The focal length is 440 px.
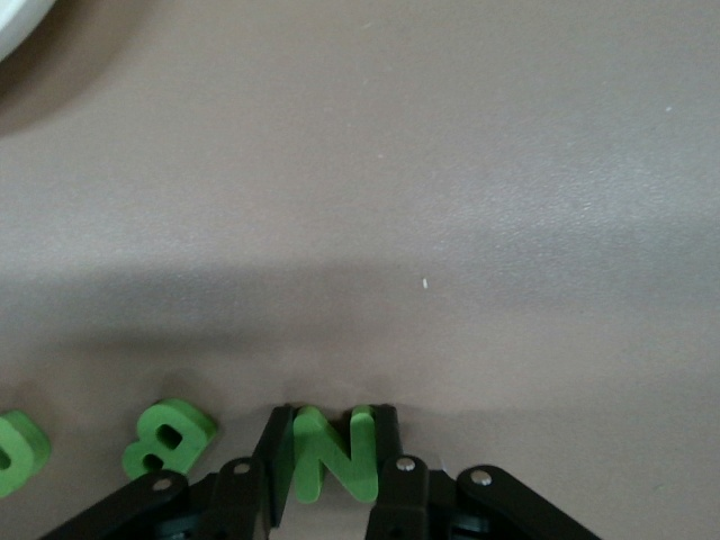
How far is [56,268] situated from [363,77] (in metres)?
0.135

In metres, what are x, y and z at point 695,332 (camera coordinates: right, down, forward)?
(0.117, 0.021, 0.151)

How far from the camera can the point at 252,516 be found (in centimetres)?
9.0

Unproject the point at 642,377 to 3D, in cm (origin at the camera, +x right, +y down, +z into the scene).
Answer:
(9.9, 3.7, 15.2)

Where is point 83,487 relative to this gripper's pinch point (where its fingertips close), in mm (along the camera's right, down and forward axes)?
(-95, 22, 0)

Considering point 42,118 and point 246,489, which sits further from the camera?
point 42,118

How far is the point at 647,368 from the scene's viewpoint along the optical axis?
0.499 ft

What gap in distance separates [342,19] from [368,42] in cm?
1.3

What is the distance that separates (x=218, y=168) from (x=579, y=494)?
0.175 metres

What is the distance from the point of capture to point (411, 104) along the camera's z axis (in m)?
0.155

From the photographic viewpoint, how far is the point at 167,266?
16.0 cm

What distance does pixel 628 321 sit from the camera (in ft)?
0.499

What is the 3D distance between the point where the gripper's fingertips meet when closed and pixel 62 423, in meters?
0.103

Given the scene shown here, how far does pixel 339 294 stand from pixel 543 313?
73mm

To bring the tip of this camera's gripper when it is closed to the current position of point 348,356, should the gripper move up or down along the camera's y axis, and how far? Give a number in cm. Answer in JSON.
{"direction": "up", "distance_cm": 2.9}

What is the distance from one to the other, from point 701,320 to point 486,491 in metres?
0.107

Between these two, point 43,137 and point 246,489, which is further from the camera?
point 43,137

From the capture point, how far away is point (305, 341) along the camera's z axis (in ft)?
0.520

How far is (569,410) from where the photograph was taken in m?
0.154

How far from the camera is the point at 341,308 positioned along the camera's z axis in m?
0.157

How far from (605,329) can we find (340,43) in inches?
5.47

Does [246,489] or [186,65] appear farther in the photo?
[186,65]

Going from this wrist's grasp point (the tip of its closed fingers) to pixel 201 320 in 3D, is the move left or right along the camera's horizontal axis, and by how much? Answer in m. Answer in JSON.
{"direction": "left", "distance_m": 0.048}

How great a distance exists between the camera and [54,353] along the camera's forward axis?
163 mm

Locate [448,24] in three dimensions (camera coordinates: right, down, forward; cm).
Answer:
(3.0, -8.8, 15.4)
